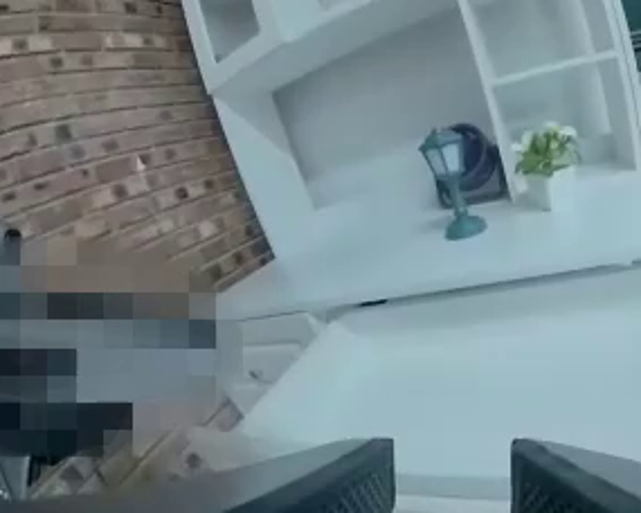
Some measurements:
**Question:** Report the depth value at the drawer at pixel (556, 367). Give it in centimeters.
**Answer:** That's 32.5 cm.

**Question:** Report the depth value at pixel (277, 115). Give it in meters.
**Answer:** Roughly 1.180 m from the viewpoint.

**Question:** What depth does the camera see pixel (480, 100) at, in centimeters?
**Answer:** I'd say 86.0 cm.

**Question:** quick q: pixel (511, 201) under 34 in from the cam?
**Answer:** Yes

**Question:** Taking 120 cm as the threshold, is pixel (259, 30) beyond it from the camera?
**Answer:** No

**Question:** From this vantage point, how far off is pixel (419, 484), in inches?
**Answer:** It's about 8.3 in away.

